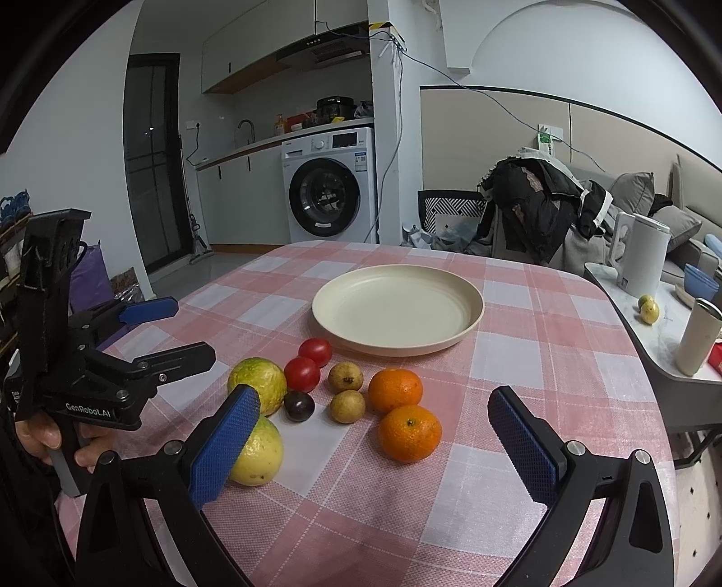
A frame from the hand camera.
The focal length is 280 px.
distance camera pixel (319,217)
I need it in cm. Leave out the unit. 167.5
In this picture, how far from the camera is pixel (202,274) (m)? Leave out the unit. 1.934
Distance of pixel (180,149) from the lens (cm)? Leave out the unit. 176.5
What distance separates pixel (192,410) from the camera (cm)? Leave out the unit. 20.1
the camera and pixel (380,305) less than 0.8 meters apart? yes
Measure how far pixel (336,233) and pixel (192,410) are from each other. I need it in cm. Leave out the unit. 154.2
